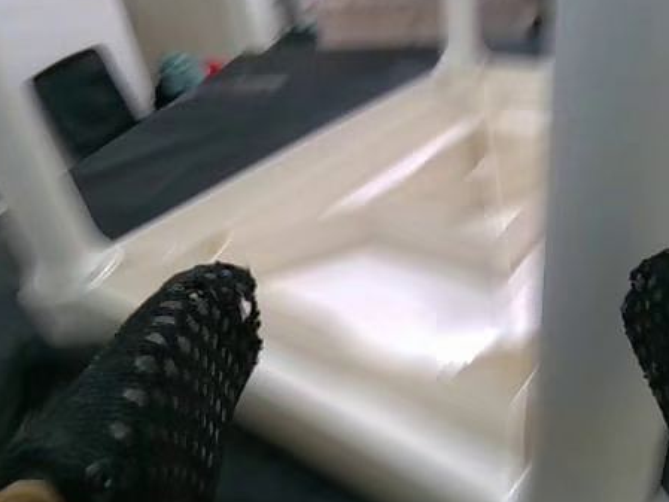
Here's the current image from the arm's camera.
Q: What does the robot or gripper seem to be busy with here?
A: It seems to be moving near or handling a pale frame with white posts, perhaps a piece of furniture.
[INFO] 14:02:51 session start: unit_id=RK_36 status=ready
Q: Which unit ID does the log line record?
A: RK_36
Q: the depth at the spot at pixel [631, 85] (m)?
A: 0.109
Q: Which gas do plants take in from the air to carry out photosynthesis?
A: Carbon dioxide
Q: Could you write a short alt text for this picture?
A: A blurry close-up of a cream-coloured frame with white posts, seen between two black, textured gripper fingers.
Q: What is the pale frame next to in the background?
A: It is next to a wide dark surface that stretches behind it.
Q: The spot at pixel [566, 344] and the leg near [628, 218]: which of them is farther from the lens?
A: spot at pixel [566, 344]
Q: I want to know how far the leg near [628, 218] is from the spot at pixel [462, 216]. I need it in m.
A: 0.289
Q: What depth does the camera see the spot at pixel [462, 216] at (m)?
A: 0.406
